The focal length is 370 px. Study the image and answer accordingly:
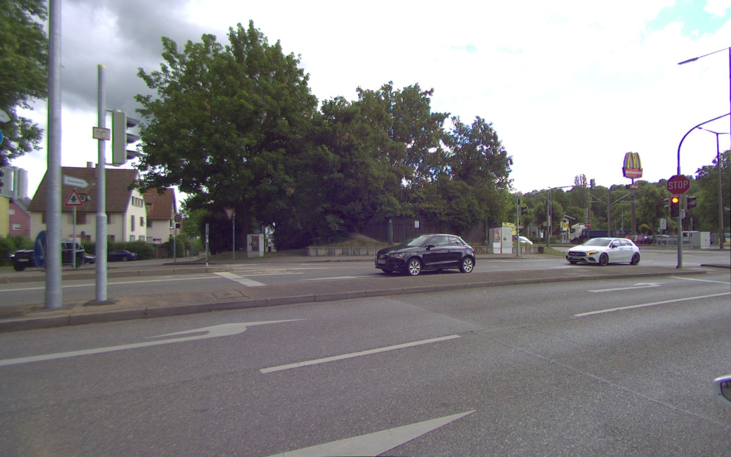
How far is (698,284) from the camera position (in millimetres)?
11347

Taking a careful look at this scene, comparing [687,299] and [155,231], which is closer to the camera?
[687,299]

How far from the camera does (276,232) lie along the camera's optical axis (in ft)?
160

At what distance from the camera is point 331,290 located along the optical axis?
8.00 metres

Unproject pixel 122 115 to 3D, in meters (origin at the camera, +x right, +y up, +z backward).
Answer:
(-4.42, 1.99, -6.72)

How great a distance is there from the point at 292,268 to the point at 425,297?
6708 millimetres

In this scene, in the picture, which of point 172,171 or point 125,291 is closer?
point 125,291

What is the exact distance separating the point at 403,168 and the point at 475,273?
618 inches

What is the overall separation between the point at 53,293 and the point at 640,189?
2913 inches

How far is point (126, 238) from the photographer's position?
50.4 m

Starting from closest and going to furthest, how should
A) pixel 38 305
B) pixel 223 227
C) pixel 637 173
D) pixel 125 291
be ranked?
pixel 38 305
pixel 125 291
pixel 223 227
pixel 637 173

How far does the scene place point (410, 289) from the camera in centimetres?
900

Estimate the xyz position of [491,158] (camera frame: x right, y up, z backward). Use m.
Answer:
(9.52, 5.44, -29.04)

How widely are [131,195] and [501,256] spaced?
177 ft

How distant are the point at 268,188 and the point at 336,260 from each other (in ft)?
20.9

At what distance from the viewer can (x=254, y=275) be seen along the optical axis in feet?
36.9

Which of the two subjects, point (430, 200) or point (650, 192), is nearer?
point (430, 200)

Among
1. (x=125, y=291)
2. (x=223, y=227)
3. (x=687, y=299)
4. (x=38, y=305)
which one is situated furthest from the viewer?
(x=223, y=227)

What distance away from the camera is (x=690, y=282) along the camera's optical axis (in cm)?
1179

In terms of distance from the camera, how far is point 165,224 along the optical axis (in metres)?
67.1

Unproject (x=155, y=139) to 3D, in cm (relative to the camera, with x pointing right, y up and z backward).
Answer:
(-1258, 519, -2216)

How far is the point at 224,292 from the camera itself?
7334 millimetres

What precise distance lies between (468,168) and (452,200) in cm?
574
